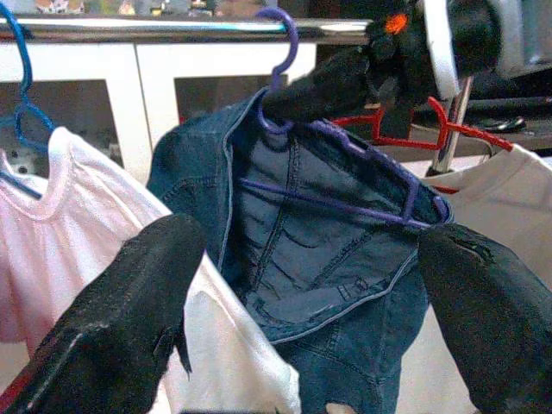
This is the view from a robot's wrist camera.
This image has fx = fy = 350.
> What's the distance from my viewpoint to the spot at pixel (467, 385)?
7.9 cm.
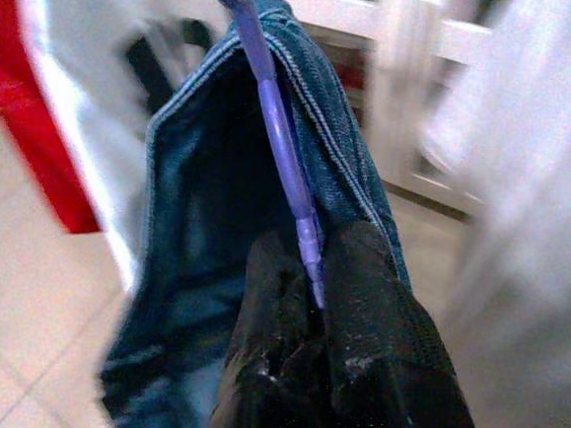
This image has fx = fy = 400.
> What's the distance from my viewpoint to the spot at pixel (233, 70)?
9.8 cm.
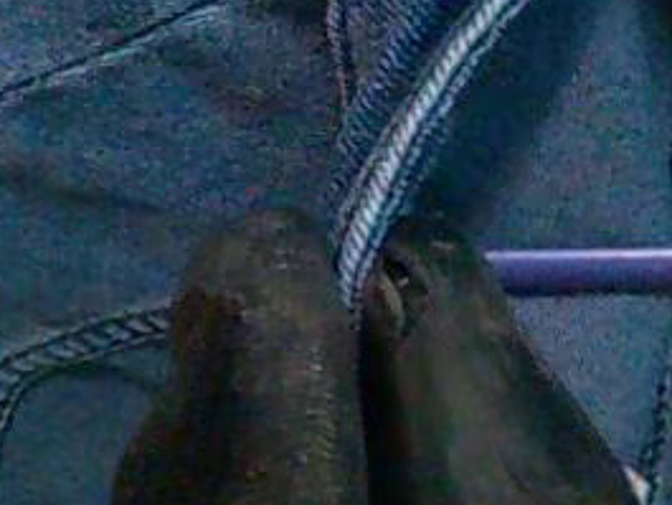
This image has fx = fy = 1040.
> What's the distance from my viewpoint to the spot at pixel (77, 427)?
14.3 cm.
